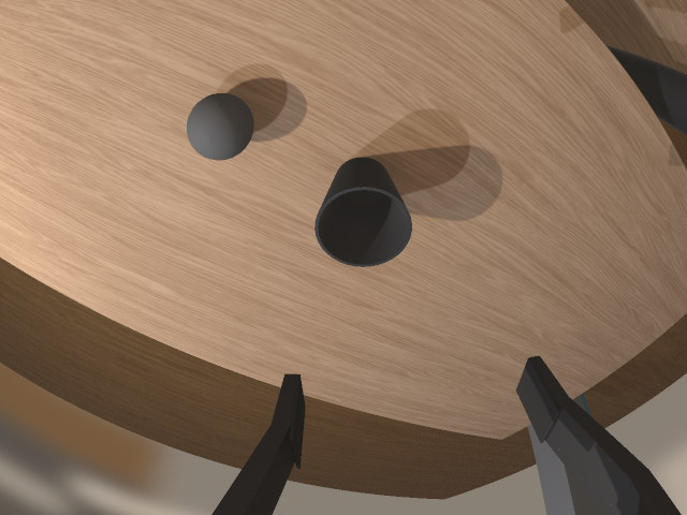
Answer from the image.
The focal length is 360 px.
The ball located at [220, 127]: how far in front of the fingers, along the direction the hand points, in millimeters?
207 mm
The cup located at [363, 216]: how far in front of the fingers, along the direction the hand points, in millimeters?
268 mm
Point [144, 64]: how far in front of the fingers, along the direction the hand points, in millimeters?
258 mm
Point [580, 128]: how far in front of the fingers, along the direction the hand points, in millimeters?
253 mm
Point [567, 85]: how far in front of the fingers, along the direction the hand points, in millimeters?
244 mm
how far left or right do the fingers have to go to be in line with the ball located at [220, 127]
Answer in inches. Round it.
Left: 5 in
